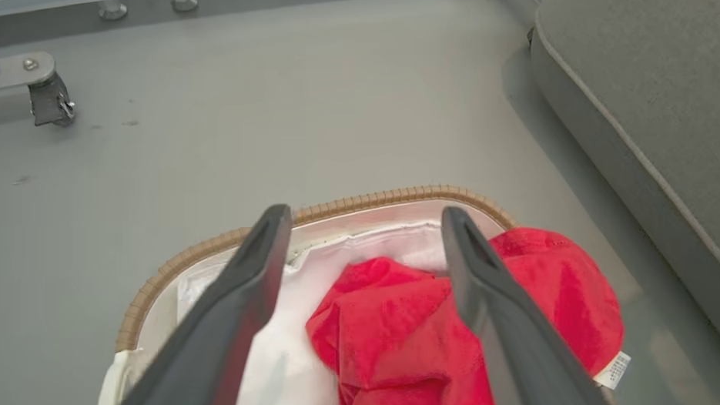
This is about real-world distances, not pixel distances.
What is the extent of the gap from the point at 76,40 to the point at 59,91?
158 millimetres

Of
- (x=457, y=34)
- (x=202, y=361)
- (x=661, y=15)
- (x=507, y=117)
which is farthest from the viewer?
(x=457, y=34)

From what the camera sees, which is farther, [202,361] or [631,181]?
[631,181]

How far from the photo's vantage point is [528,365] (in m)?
0.065

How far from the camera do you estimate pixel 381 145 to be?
502 mm

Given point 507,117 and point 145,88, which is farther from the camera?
point 507,117

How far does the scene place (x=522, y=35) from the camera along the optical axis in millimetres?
654

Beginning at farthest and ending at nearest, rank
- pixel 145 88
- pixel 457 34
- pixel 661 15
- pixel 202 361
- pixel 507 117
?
pixel 457 34, pixel 507 117, pixel 145 88, pixel 661 15, pixel 202 361

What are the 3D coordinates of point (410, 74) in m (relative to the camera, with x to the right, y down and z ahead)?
(0.077, -0.197, 0.572)

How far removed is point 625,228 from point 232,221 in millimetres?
504

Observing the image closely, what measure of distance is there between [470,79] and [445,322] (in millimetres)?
453

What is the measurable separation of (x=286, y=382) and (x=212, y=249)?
0.451ft

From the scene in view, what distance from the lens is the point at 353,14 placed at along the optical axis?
2.030ft

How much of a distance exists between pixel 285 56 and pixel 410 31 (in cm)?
21.7

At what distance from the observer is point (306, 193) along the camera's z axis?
45.3 cm

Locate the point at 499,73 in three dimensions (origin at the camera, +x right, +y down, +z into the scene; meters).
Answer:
(0.225, -0.209, 0.602)

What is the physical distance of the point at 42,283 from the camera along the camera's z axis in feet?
1.198

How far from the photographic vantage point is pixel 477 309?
0.273 feet

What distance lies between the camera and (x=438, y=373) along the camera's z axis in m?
0.228

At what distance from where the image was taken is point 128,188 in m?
0.424

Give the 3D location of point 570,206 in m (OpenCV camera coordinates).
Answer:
(0.282, 0.005, 0.501)

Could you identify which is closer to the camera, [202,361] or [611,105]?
[202,361]

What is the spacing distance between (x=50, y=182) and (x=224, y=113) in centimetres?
21.3
